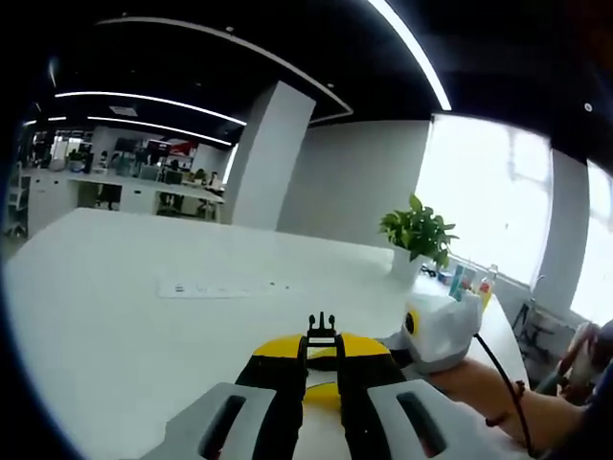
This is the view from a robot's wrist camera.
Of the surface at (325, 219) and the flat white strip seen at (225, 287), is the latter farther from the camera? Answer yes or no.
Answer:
No.
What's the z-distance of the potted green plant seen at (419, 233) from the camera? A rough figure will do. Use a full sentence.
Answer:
From the lens, the potted green plant seen at (419, 233) is about 768 mm away.
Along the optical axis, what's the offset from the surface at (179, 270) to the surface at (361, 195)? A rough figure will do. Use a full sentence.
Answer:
From the camera, the surface at (361, 195) is more distant than the surface at (179, 270) by 2538 mm.
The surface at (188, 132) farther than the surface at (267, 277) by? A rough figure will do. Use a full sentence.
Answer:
How much farther the surface at (188, 132) is than the surface at (267, 277) from the camera: 3585 mm.
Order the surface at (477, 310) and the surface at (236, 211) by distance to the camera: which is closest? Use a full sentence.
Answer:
In the depth comparison of the surface at (477, 310) and the surface at (236, 211), the closer one is the surface at (477, 310).
